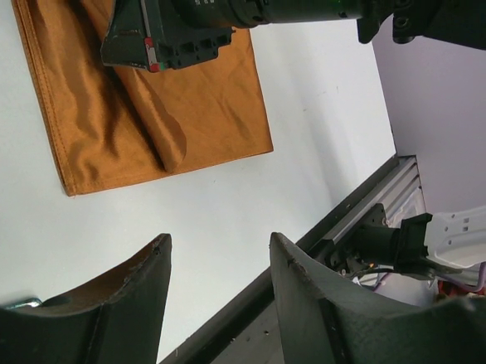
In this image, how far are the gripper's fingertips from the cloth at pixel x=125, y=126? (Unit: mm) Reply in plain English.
The gap from the gripper tips to the cloth is around 194 mm.
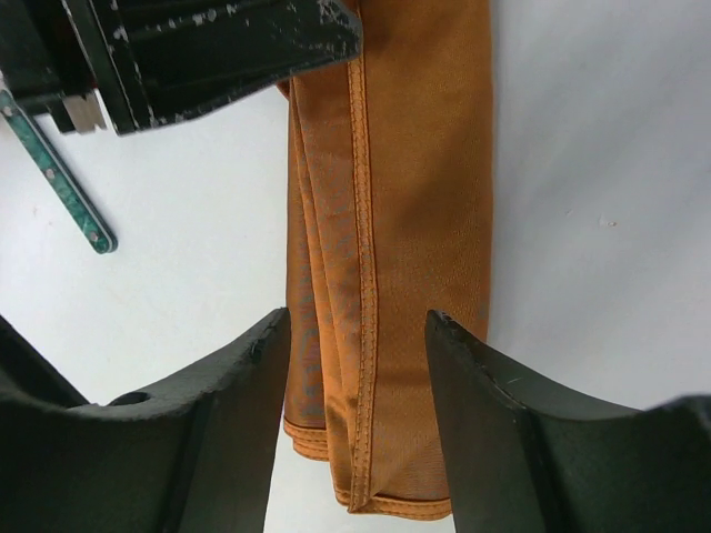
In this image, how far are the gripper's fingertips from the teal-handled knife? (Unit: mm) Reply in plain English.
The gap from the gripper tips to the teal-handled knife is around 248 mm.
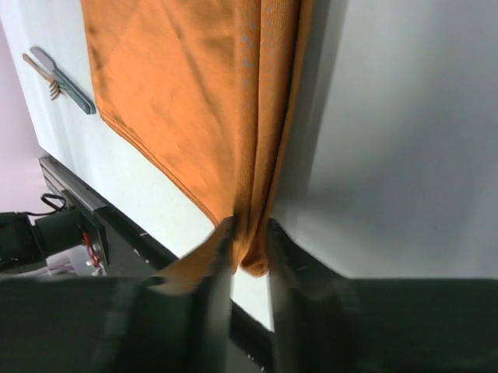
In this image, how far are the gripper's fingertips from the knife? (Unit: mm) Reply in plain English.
The gap from the gripper tips to the knife is around 325 mm.
